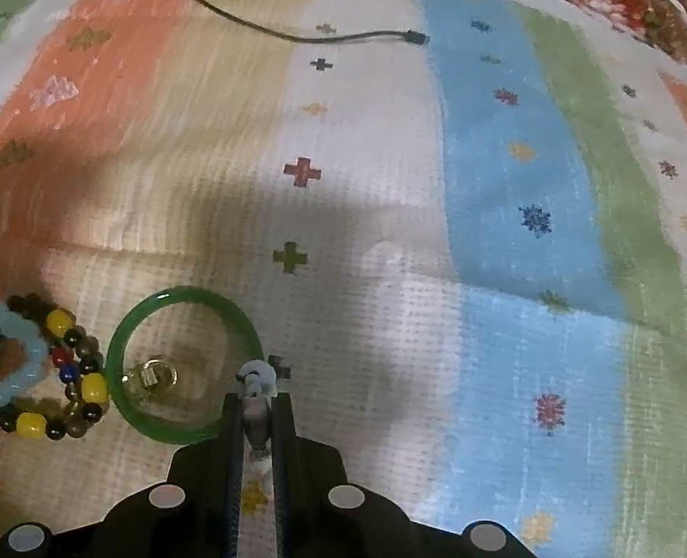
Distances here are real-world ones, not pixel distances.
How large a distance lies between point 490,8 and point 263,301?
16.00 inches

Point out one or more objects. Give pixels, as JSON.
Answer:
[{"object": "green bangle", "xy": [185, 363]}]

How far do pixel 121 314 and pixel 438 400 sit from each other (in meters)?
0.154

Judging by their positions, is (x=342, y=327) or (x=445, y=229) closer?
(x=342, y=327)

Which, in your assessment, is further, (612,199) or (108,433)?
(612,199)

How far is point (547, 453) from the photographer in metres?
0.196

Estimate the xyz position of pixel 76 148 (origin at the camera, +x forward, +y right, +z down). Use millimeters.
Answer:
(237, -161, -84)

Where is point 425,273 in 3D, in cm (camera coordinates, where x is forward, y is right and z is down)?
(22.4, 4.1, -0.3)

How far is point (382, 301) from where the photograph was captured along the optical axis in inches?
8.47

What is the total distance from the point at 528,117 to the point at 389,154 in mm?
134

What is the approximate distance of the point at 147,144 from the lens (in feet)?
0.804

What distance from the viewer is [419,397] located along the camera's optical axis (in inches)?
7.79

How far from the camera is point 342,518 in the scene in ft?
0.237

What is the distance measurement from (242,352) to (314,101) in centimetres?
17.2

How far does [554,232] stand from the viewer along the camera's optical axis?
0.258m

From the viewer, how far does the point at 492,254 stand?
24.1cm

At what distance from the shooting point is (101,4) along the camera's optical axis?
12.36 inches

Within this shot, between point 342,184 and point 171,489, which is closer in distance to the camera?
point 171,489
